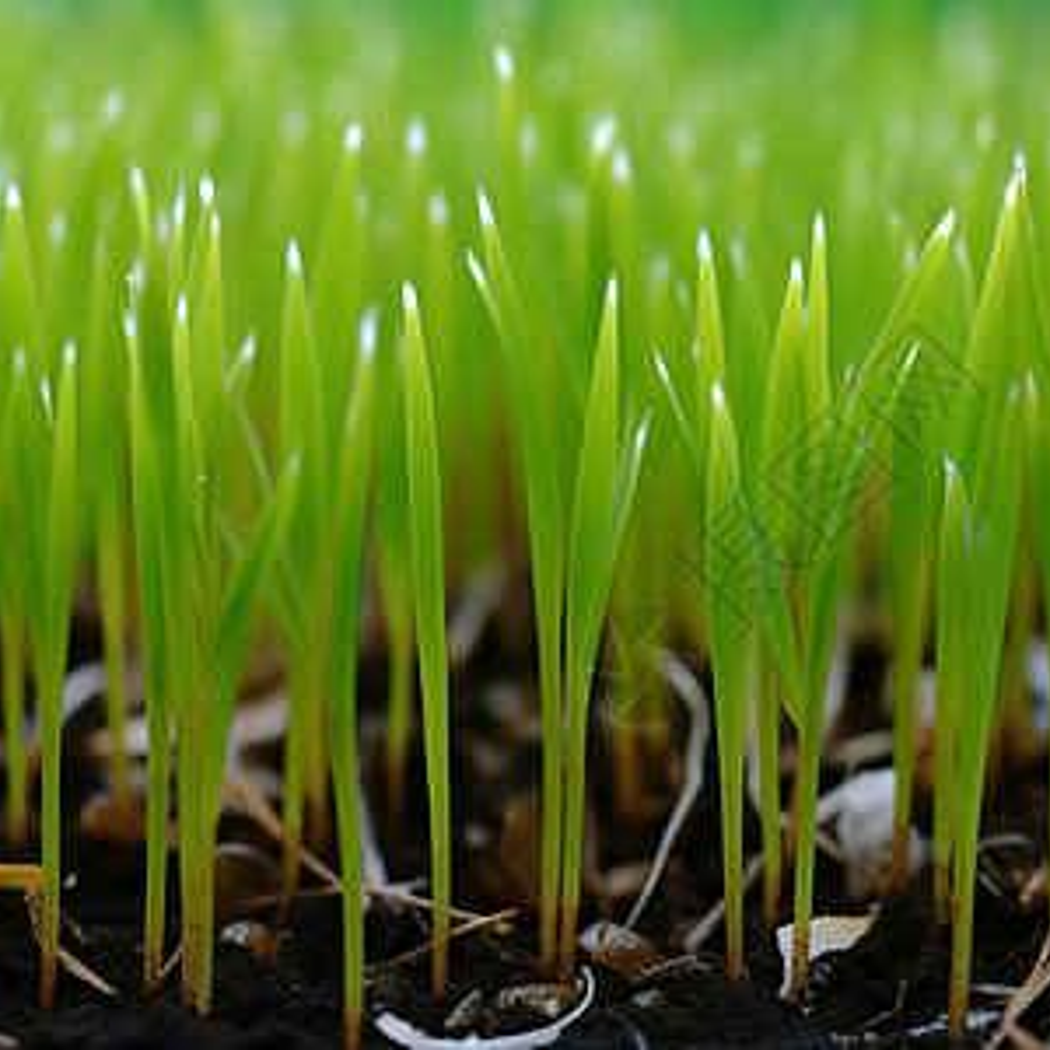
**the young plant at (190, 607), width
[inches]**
It measures about 0.5 in.

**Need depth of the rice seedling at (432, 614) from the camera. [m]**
About 0.278 m.

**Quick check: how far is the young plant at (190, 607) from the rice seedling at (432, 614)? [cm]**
I get 2.5 cm.

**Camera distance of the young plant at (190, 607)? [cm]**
Looks like 27.9 cm.

